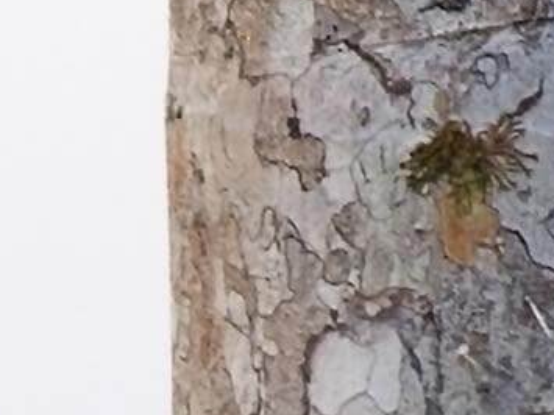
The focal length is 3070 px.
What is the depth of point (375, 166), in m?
1.105
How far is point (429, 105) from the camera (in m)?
1.098
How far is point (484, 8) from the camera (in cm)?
109.9
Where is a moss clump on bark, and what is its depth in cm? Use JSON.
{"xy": [468, 159], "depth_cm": 109.4}
